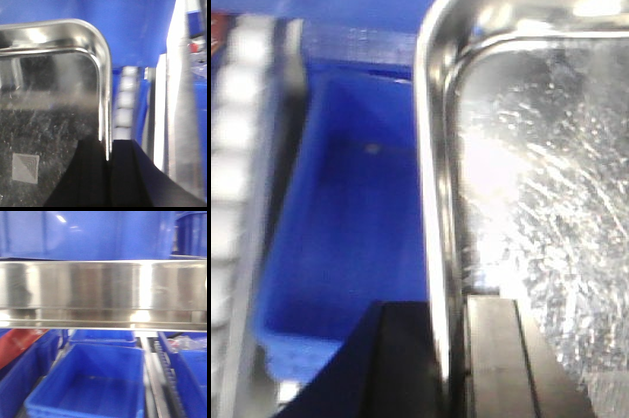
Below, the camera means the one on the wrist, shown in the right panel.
the spot at pixel (600,71) z-depth (m): 0.167
the spot at pixel (372,331) camera distance (m): 0.105
straight-line distance the spot at pixel (260,171) to the spot at pixel (568,261) (m): 0.366
the spot at pixel (600,71) / the spot at pixel (391,312) distance (m): 0.100
